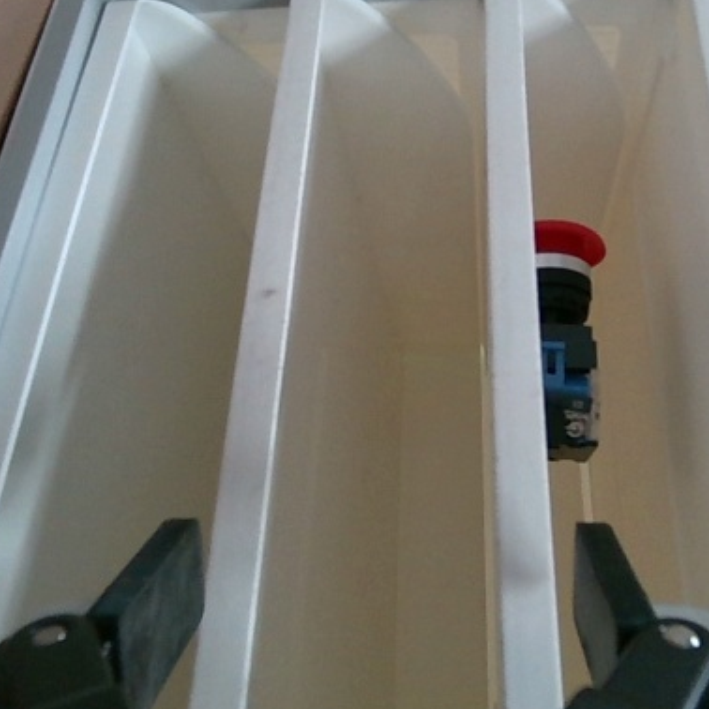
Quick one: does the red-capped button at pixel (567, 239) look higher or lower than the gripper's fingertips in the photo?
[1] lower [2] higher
2
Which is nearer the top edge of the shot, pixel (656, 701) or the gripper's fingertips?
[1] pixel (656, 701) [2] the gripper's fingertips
2
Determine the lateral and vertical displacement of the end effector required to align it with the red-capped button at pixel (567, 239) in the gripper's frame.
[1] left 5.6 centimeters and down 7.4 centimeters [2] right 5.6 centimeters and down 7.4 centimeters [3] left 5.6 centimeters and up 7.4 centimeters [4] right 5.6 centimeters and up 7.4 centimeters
4
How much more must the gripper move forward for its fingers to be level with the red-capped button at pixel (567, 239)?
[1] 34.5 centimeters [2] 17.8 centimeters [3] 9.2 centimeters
3
